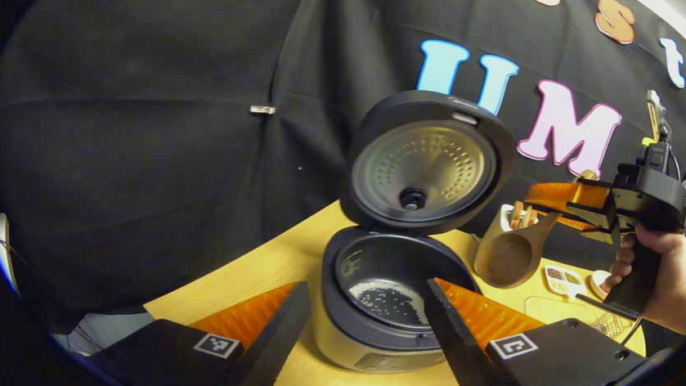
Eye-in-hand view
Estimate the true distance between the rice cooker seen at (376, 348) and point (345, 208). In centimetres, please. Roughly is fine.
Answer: Roughly 23 cm.
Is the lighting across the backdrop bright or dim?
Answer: Mostly dim
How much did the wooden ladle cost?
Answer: The photo doesn't show what the wooden ladle cost, so I can't tell.
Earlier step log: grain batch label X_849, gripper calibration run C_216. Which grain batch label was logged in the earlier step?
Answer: The grain batch label logged earlier was X_849.
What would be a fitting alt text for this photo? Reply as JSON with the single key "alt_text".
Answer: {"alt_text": "An open rice cooker with white grains inside sits on a wooden table in front of a black cloth, while a hand holds a gripper with a wooden ladle at the right."}
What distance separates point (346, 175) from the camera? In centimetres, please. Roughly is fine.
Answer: The camera is 35 cm from point (346, 175).
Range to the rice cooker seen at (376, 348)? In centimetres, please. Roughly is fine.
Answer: 22 cm or so.
